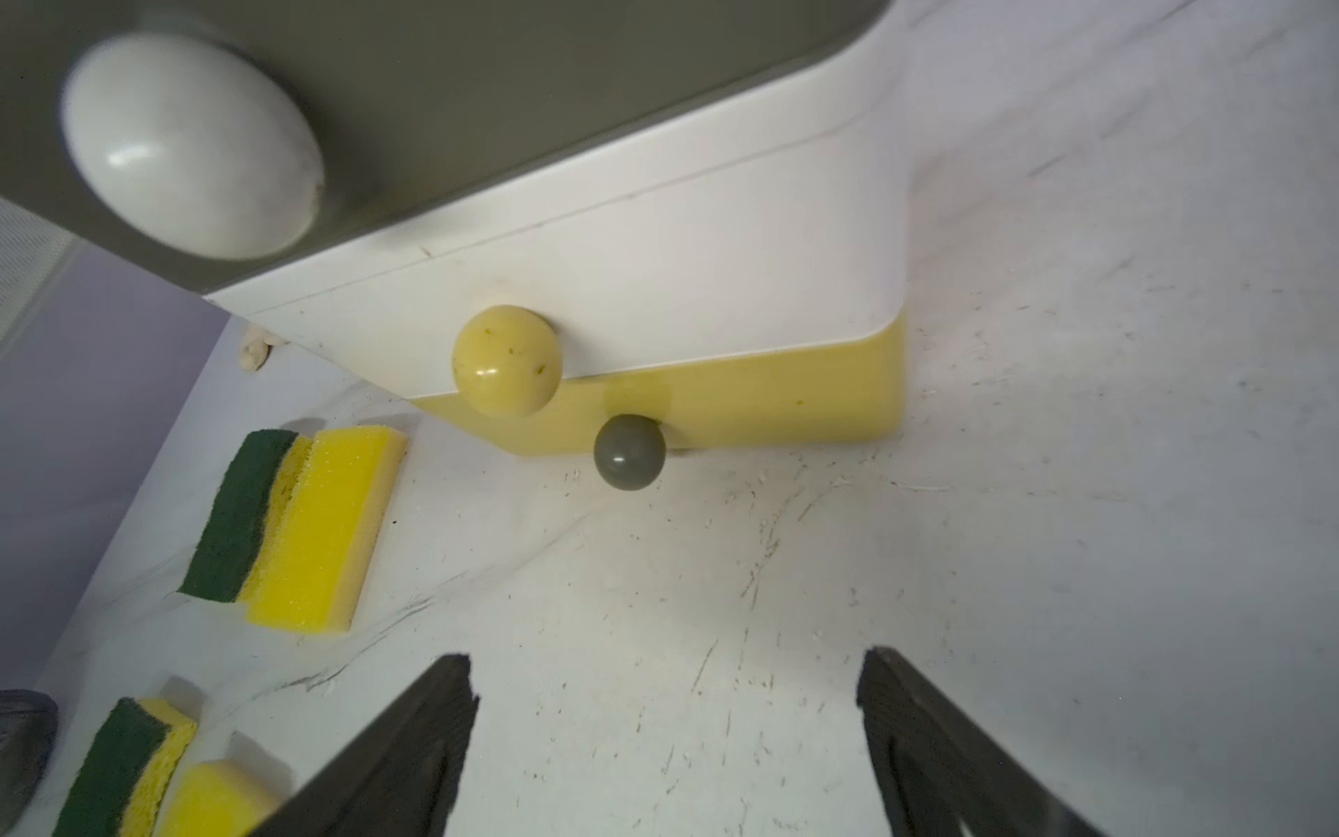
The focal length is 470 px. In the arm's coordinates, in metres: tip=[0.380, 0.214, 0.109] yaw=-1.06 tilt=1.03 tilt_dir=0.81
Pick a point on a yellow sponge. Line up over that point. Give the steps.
Yellow sponge: pixel (309, 579)
Where the gripper would land: (775, 679)
Offset right in the picture ~ -0.261 m
Offset up in the picture ~ 0.044 m
Picture right, in the arm's axes = (cos(yaw), sin(yaw)) = (cos(-1.06), sin(-1.06)) = (0.489, -0.872)
Picture up, in the arm's axes = (-sin(yaw), cos(yaw)) = (0.872, 0.489)
Move = offset right * picture right + offset up * picture up = -0.261 * (0.489, -0.872) + 0.044 * (0.872, 0.489) = (-0.089, 0.249) m
New position = tip + move = (0.380, 0.214) + (-0.089, 0.249) = (0.291, 0.463) m
Length of the move = sqrt((-0.089)**2 + 0.249**2) = 0.264 m
Lined up before moving (within 0.02 m)? 0.264 >= 0.02, so no
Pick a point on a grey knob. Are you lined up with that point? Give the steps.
Grey knob: pixel (630, 443)
Where the gripper would land: (775, 679)
Offset right in the picture ~ -0.035 m
Offset up in the picture ~ 0.072 m
Picture right, in the arm's axes = (cos(yaw), sin(yaw)) = (cos(-1.06), sin(-1.06)) = (0.489, -0.872)
Picture up, in the arm's axes = (-sin(yaw), cos(yaw)) = (0.872, 0.489)
Move = offset right * picture right + offset up * picture up = -0.035 * (0.489, -0.872) + 0.072 * (0.872, 0.489) = (0.046, 0.066) m
New position = tip + move = (0.380, 0.214) + (0.046, 0.066) = (0.426, 0.280) m
Length of the move = sqrt(0.046**2 + 0.066**2) = 0.080 m
Lined up (within 0.02 m)? 0.080 >= 0.02, so no
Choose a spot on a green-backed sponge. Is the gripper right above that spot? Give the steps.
Green-backed sponge: pixel (253, 495)
Where the gripper would land: (775, 679)
Offset right in the picture ~ -0.350 m
Offset up in the picture ~ 0.102 m
Picture right, in the arm's axes = (cos(yaw), sin(yaw)) = (cos(-1.06), sin(-1.06)) = (0.489, -0.872)
Picture up, in the arm's axes = (-sin(yaw), cos(yaw)) = (0.872, 0.489)
Move = offset right * picture right + offset up * picture up = -0.350 * (0.489, -0.872) + 0.102 * (0.872, 0.489) = (-0.082, 0.355) m
New position = tip + move = (0.380, 0.214) + (-0.082, 0.355) = (0.298, 0.569) m
Length of the move = sqrt((-0.082)**2 + 0.355**2) = 0.364 m
Lined up (within 0.02 m)? 0.364 >= 0.02, so no
